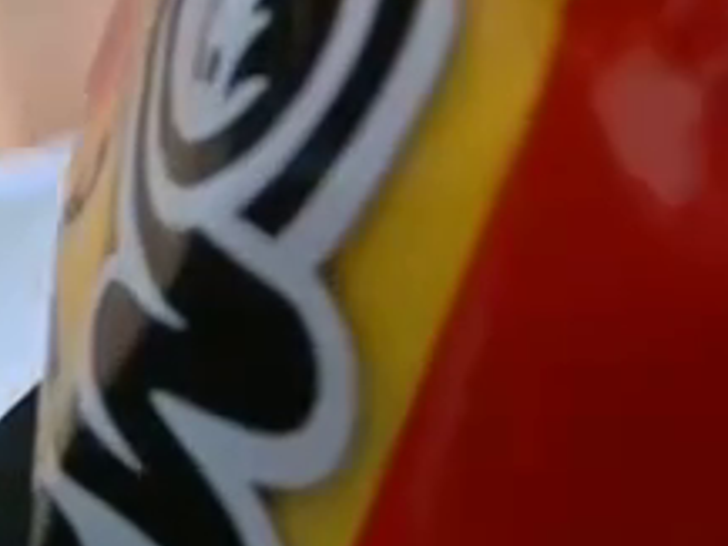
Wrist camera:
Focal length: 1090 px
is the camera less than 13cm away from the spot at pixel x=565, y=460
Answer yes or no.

Yes

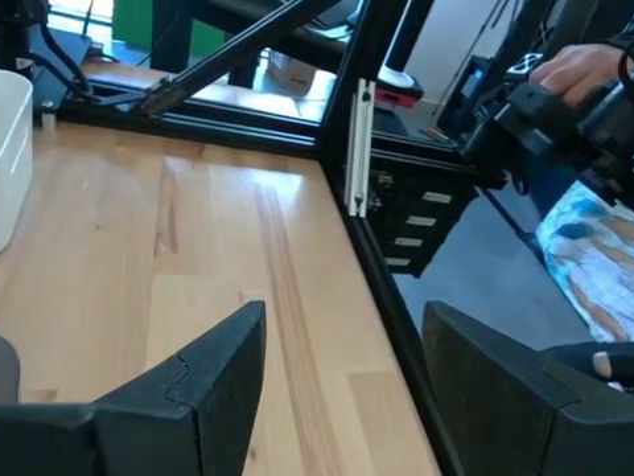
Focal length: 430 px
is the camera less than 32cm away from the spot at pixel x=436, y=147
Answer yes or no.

No

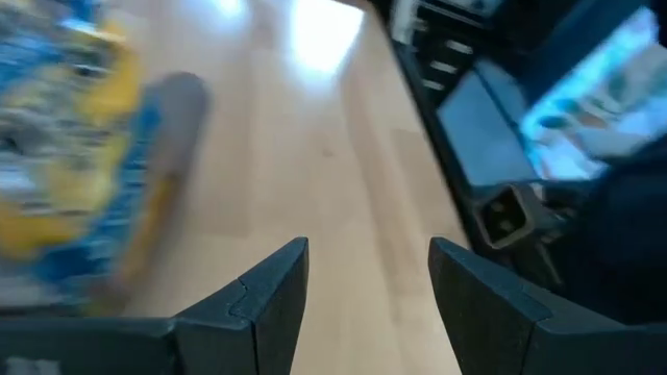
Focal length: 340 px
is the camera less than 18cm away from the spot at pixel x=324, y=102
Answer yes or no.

No

